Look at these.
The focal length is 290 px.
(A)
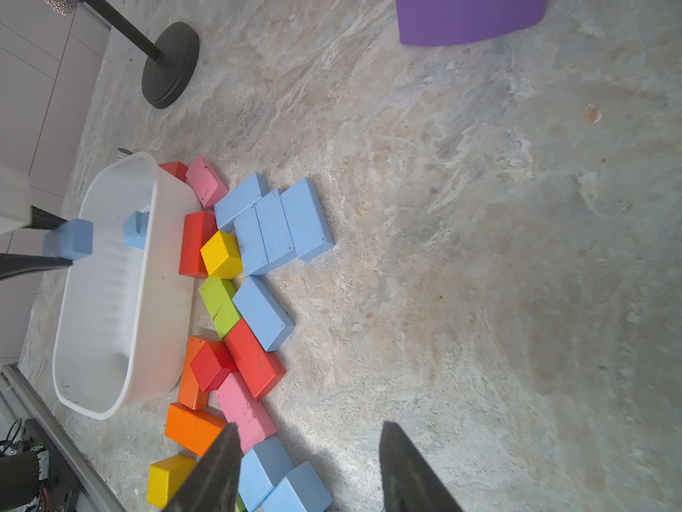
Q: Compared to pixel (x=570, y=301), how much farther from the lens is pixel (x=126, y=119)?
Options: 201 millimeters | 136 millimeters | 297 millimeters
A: 297 millimeters
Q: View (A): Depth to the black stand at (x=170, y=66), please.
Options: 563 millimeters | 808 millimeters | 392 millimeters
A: 392 millimeters
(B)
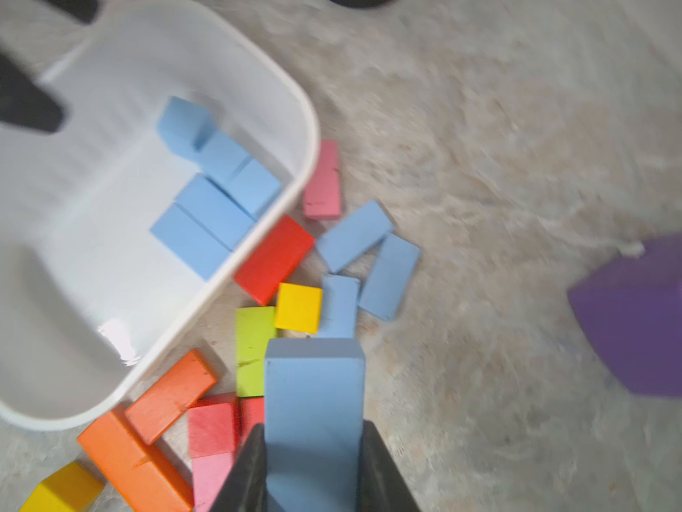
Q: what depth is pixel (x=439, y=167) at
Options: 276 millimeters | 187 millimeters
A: 276 millimeters
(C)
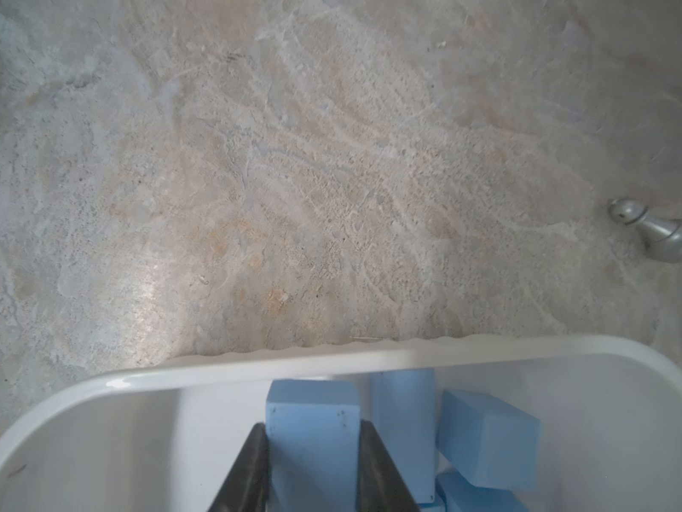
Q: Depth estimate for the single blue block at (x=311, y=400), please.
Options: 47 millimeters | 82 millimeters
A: 82 millimeters
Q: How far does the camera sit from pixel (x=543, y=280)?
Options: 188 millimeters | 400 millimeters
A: 188 millimeters
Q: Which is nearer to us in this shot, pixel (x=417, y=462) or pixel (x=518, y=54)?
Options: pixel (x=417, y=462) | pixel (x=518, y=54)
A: pixel (x=417, y=462)
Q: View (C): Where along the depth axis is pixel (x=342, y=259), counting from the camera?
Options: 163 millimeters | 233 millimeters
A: 163 millimeters
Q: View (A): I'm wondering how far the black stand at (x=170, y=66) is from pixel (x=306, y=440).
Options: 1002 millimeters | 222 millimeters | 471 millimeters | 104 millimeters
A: 471 millimeters
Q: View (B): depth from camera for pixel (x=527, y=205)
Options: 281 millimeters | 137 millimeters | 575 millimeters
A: 281 millimeters
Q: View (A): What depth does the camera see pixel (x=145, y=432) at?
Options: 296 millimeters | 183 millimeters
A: 296 millimeters
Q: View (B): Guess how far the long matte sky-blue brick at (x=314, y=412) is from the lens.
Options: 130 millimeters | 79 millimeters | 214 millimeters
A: 79 millimeters
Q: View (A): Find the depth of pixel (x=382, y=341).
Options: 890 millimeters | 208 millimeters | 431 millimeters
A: 208 millimeters
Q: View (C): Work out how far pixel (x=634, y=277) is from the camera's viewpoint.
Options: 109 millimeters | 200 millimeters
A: 200 millimeters
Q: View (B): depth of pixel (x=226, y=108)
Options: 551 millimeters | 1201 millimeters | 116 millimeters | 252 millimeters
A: 252 millimeters
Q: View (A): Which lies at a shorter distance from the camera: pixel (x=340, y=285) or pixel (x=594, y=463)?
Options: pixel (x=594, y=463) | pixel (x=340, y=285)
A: pixel (x=594, y=463)
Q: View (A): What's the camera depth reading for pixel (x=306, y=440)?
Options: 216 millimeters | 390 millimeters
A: 216 millimeters
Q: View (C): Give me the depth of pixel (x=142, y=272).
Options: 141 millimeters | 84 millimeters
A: 141 millimeters
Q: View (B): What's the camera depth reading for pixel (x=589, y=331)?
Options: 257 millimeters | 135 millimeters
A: 257 millimeters
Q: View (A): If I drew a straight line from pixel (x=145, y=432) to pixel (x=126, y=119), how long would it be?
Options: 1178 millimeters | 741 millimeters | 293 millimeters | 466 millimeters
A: 466 millimeters
